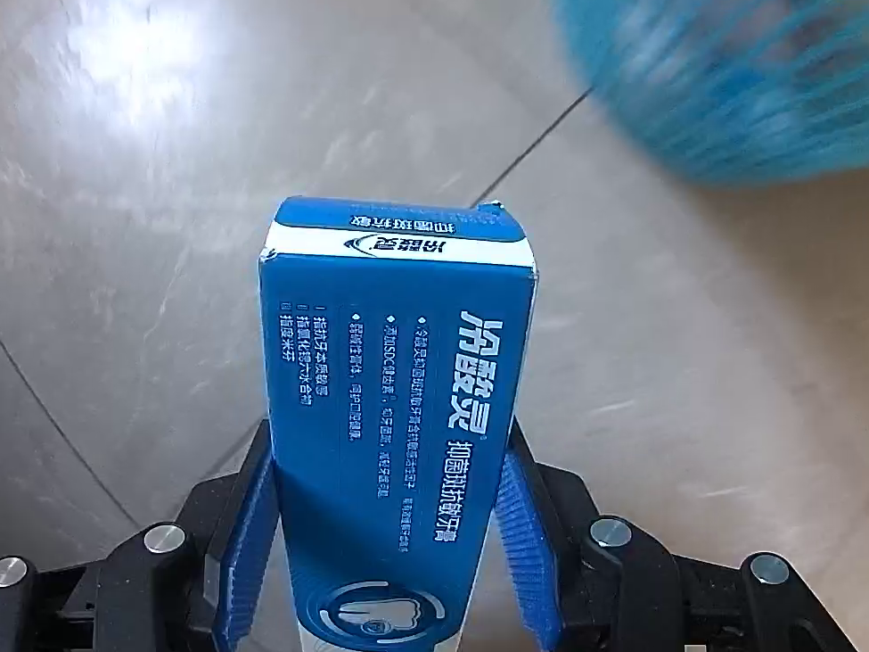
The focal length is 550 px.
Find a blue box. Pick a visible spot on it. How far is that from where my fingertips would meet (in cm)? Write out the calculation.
Where the fingertips would meet: at (395, 450), depth ≈ 12.9 cm
Blue box: at (394, 313), depth ≈ 8.1 cm
Ahead = object depth - fingertip depth = 8.1 - 12.9 = -4.8 cm
Right of the fingertips ≈ -0.1 cm
Down from the fingertips ≈ -3.4 cm
Distance = √(ahead² + right² + down²) = √((-4.8)² + (-0.1)² + (-3.4)²) = 5.9 cm
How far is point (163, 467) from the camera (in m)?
0.284
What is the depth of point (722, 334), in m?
0.271
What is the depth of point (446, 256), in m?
0.080
